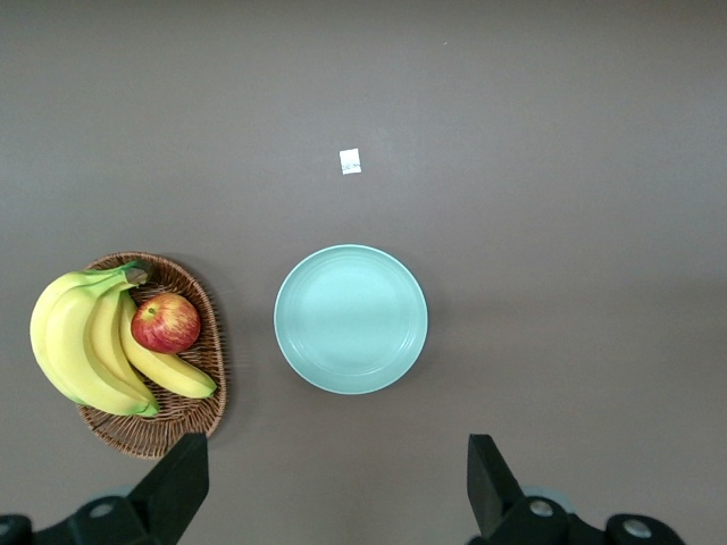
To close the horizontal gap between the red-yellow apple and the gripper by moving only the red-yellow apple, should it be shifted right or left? right
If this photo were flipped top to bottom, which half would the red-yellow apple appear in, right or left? left
